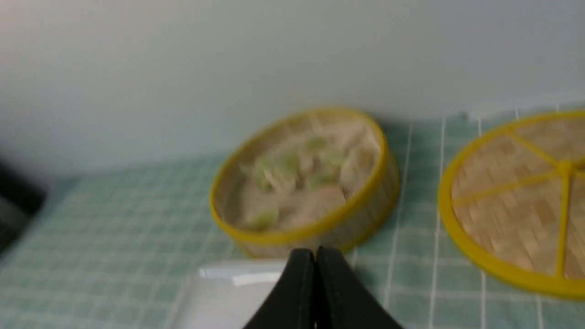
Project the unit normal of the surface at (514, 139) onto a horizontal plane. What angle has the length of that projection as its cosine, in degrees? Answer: ~79°
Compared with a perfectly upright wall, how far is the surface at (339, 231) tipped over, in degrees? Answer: ~3°
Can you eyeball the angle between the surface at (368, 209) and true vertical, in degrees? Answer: ~1°
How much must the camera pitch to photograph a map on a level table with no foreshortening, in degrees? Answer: ~54°
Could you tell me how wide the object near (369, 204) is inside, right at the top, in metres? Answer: ~0.243 m
